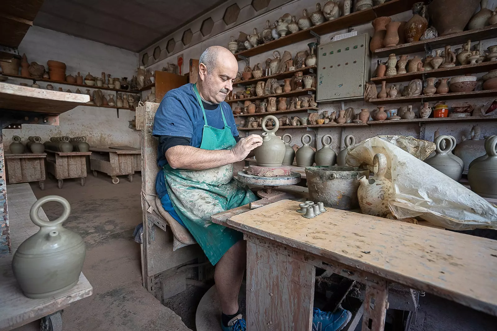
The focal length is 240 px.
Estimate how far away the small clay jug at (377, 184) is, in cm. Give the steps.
Opposite edges: (377, 153), (373, 215)
Real span ≈ 32.3 cm
Span in the image = √((377 − 373)² + (215 − 153)²) = 62 px
Distance from the camera = focal length × real span / span in the image = 240 × 32.3 / 62 = 125.0 cm
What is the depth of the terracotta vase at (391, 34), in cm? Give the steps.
Opposite edges: (392, 21), (390, 46)
Real span ≈ 32.8 cm
Span in the image = √((392 − 390)² + (46 − 21)²) = 25 px
Distance from the camera = focal length × real span / span in the image = 240 × 32.8 / 25 = 314.9 cm
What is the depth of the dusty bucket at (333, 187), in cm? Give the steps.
Opposite edges: (305, 173), (369, 173)
Real span ≈ 36.3 cm
Span in the image = 369 − 305 = 64 px
Distance from the camera = focal length × real span / span in the image = 240 × 36.3 / 64 = 136.1 cm
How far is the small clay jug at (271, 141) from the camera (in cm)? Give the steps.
Opposite edges: (274, 116), (261, 166)
Real span ≈ 38.6 cm
Span in the image = √((274 − 261)² + (166 − 116)²) = 52 px
Distance from the camera = focal length × real span / span in the image = 240 × 38.6 / 52 = 178.2 cm
